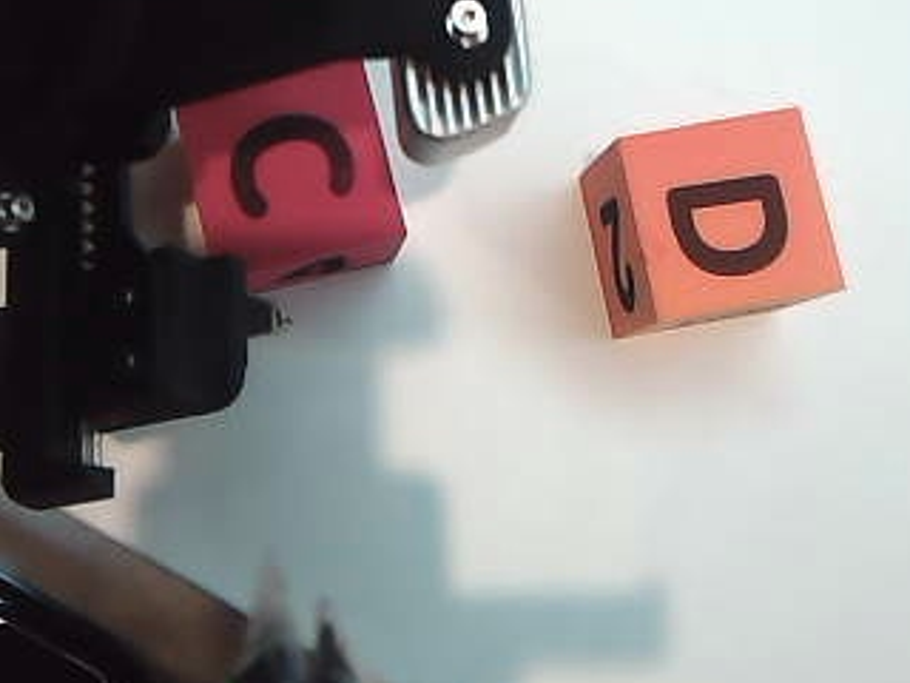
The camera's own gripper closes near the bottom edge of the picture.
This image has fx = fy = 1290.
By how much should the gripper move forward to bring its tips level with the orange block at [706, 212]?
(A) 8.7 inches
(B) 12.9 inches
(A)
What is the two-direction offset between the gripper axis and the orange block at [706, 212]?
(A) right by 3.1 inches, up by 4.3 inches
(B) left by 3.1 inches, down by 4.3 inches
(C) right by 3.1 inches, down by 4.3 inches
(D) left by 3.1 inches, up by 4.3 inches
(C)
